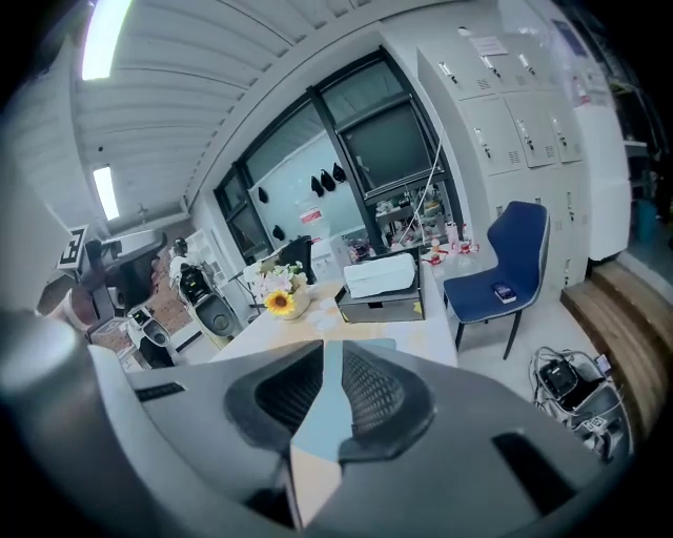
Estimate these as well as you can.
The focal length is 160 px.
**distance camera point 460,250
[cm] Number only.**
102

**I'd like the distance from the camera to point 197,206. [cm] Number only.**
276

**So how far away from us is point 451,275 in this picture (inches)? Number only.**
40

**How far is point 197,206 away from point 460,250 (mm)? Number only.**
4505

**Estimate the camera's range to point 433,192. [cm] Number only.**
149

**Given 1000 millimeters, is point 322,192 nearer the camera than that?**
nope

